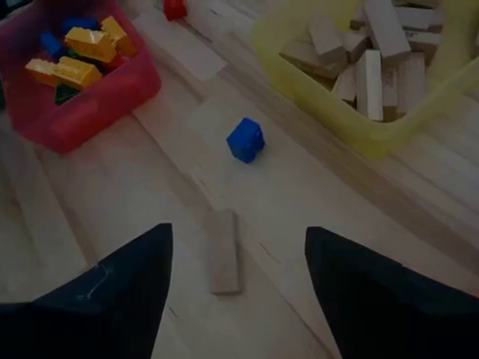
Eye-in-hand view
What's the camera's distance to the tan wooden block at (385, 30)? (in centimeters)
It's roughly 31.3 cm from the lens.
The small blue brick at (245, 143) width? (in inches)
Maybe 1.4 in.
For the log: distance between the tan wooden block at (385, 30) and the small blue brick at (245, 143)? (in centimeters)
Roughly 17.4 cm.
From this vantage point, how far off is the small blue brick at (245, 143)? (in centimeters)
Estimated at 31.7 cm.
